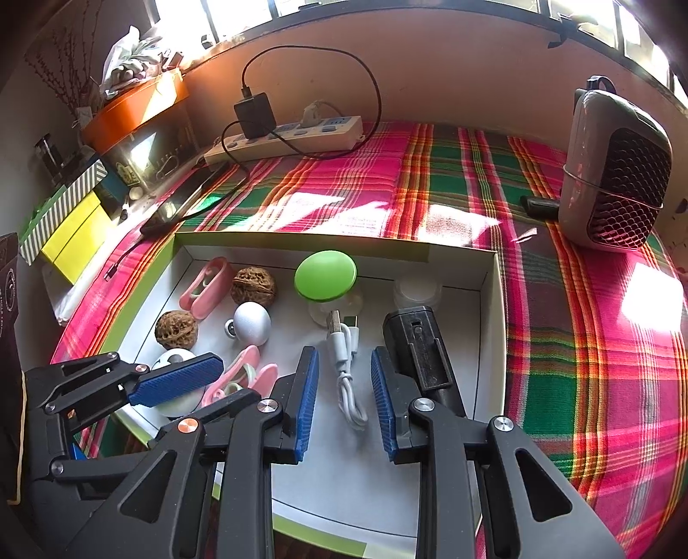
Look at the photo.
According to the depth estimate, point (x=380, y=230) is 19.7 cm from the camera.
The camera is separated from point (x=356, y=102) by 35.0 cm.
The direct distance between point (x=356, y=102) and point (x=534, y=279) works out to 37.2 cm.
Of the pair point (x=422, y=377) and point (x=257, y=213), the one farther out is point (x=257, y=213).
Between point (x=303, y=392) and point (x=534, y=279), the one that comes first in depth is point (x=303, y=392).
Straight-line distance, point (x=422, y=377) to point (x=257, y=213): 21.4 cm.
